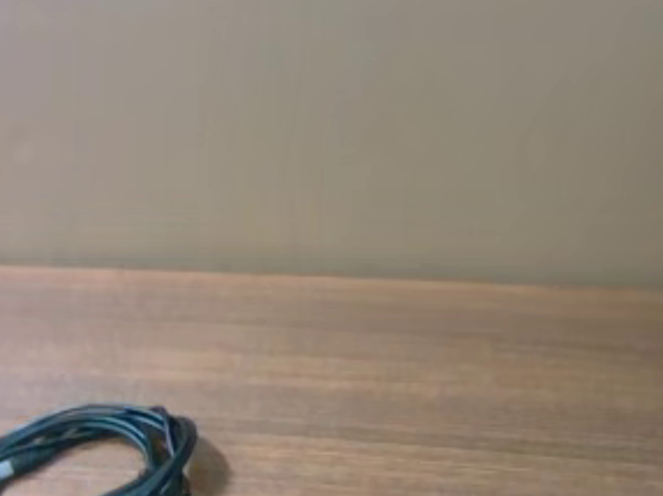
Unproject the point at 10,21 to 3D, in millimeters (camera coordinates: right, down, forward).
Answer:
(-246, -177, 670)

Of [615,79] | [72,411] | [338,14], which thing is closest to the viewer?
[72,411]

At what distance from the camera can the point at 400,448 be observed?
42.4 cm

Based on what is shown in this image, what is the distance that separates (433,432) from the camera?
435 millimetres

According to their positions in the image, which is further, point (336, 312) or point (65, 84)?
point (65, 84)

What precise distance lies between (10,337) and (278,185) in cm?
23.1

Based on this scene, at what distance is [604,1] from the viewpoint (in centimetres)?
53.3

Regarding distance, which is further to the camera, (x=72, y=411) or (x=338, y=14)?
(x=338, y=14)

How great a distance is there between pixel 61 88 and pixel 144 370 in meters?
0.270

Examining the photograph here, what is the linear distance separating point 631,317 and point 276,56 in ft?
1.129

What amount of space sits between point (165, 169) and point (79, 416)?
0.272 m

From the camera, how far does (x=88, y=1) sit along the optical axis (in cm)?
64.4

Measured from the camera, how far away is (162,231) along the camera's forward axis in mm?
707

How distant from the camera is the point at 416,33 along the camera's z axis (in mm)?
581

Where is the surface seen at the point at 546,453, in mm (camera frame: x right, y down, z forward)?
(120, 116, 402)

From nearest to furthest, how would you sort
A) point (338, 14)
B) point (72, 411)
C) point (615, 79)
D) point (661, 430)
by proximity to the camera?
point (661, 430) < point (72, 411) < point (615, 79) < point (338, 14)

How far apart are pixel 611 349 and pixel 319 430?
213 millimetres

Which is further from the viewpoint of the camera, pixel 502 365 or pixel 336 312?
pixel 336 312

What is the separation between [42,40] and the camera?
0.668m

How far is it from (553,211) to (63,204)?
0.429m

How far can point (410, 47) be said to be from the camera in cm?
58.6

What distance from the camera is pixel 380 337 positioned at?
0.551 meters

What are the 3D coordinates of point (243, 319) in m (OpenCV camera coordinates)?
(-0.064, 0.056, 0.601)
